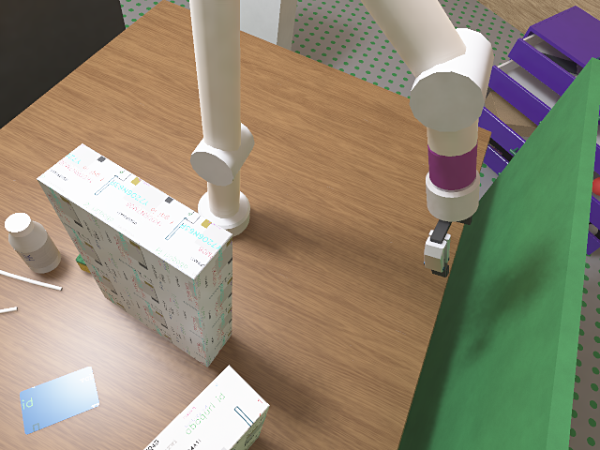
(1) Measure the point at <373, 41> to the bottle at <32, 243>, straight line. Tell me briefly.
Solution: roughly 193.4cm
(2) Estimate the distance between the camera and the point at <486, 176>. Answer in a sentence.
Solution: I'd say 176.1cm.
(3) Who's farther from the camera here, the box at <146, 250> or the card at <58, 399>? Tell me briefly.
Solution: Looks like the card.
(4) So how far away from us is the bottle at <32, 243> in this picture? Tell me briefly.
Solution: Roughly 59.4cm from the viewpoint.
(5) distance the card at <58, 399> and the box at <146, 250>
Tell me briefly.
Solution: roughly 31.1cm
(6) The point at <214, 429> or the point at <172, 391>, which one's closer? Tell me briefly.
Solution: Closer: the point at <214, 429>
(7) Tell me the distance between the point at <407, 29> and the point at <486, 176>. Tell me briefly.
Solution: Somewhere around 154.2cm.
